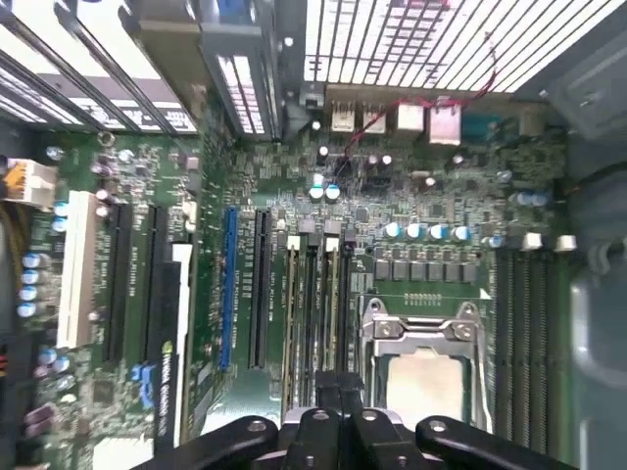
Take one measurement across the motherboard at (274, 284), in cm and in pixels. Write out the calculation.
True span ≈ 31.5 cm
Opposite edges: (21, 289), (568, 280)
Span in pixels = √((568 - 21)² + (289 - 280)²) = 547 px
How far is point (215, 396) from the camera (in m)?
0.201
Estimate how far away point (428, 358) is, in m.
0.220
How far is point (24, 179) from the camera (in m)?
0.201
